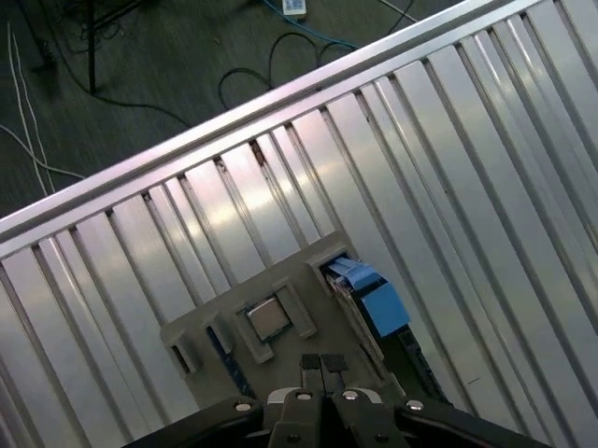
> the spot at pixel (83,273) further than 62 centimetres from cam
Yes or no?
No.
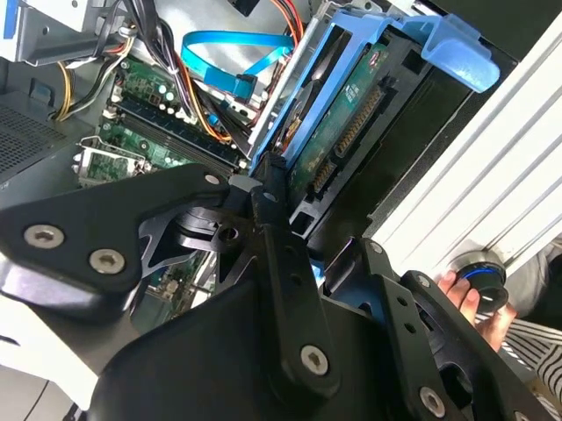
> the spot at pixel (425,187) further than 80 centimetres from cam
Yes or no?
No.
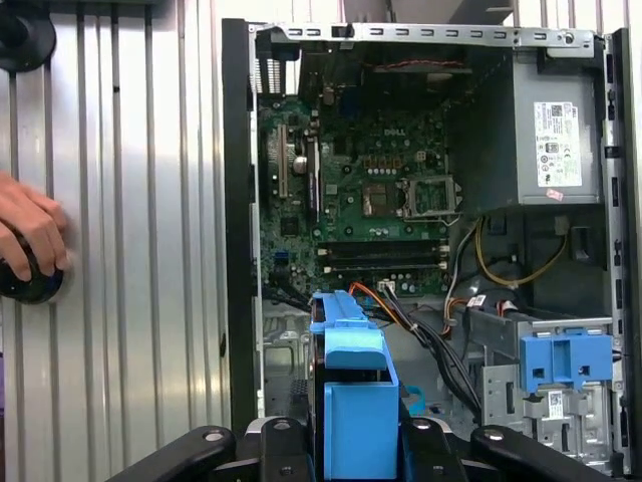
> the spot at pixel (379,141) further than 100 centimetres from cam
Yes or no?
No.
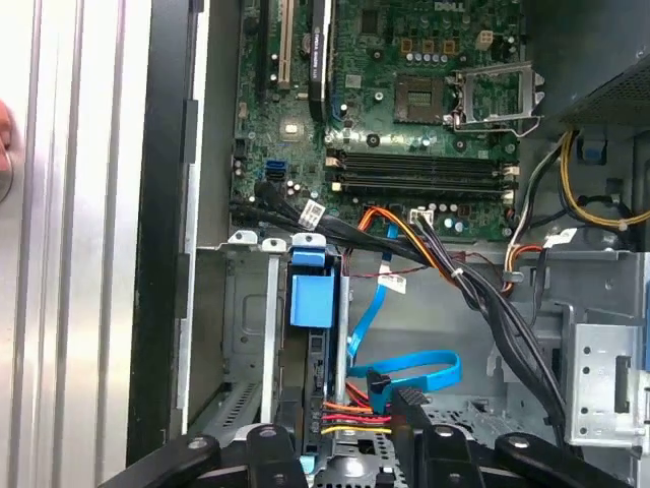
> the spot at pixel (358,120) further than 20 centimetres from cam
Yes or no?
Yes.
